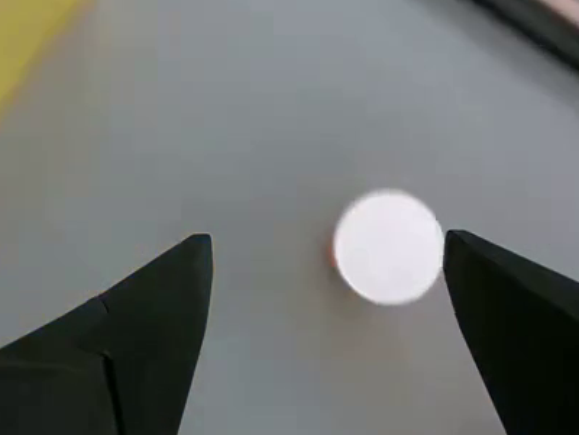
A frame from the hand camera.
Tell me whether the round white cap @ (388, 242) is left or right of the end effector.

right

how far forward along the gripper's pointing direction is the round white cap @ (388, 242) relative to the finger tips
I need it in millimetres. Leave out the unit.

77

